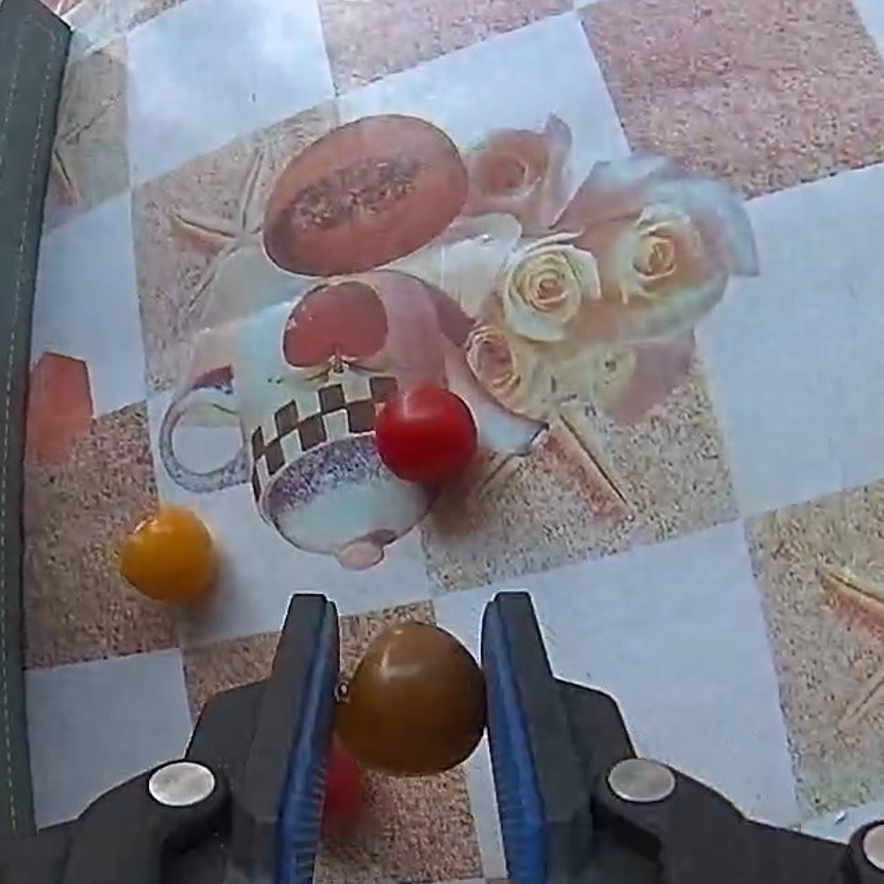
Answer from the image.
**Which way along the image's horizontal axis does the brownish-green tomato near x=413, y=699 need to go to meet the yellow cherry tomato near x=167, y=554? Reply with left or right.
Options: left | right**
left

**Hey, quick question: would the yellow cherry tomato near x=167, y=554 be too wide for the gripper if the fingers open to 11 mm?
Options: Yes | No**
Yes

**Does sliding the brownish-green tomato near x=413, y=699 across to the yellow cherry tomato near x=167, y=554 bring it closer to the camera or take it farther from the camera?
Options: farther | closer**
farther

